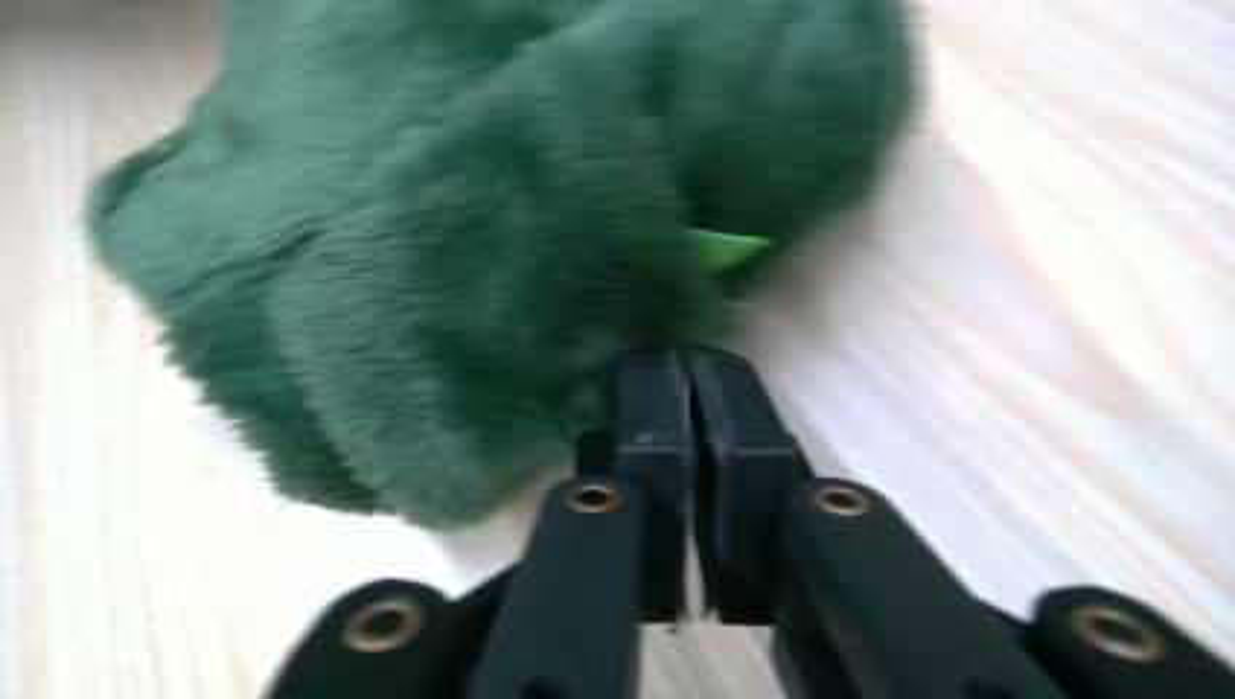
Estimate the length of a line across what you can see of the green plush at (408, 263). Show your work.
Physical size: about 12.0 cm
Endpoints: (106, 263), (764, 263)
Size in pixels = 764 - 106 = 658 px
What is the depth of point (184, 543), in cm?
13.2
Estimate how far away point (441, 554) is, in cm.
12.5
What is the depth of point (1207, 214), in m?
0.137
